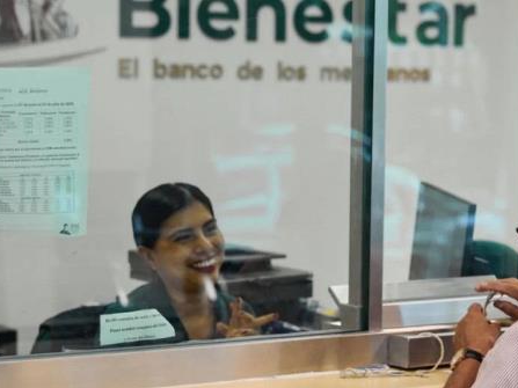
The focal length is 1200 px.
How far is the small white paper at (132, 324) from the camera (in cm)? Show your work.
Edge pixels: (98, 338), (174, 329)
True size ≈ 17.3 cm
Size in the image = √((174 − 98)² + (338 − 329)²) = 77 px
Distance = focal length × true size / size in the image = 1200 × 17.3 / 77 = 269.6 cm
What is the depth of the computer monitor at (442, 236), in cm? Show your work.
Edge pixels: (434, 185), (423, 279)
True size ≈ 26.5 cm
Size in the image = √((434 − 423)² + (279 − 185)²) = 95 px
Distance = focal length × true size / size in the image = 1200 × 26.5 / 95 = 334.7 cm
